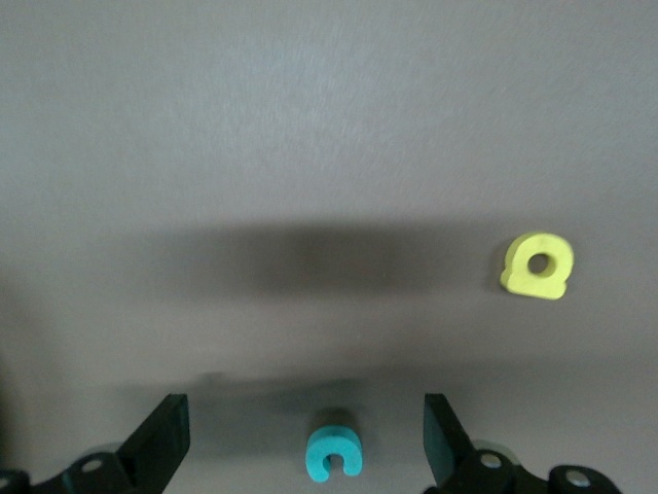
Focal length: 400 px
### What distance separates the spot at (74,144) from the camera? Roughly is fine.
Estimated at 15 cm.

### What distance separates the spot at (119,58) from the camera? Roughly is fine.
Estimated at 15 cm.

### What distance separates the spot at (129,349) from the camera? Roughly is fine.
Estimated at 17 cm.

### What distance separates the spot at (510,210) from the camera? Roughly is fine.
Estimated at 16 cm.

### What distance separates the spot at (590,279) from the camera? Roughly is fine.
Estimated at 16 cm.

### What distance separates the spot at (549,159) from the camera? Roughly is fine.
Estimated at 16 cm.

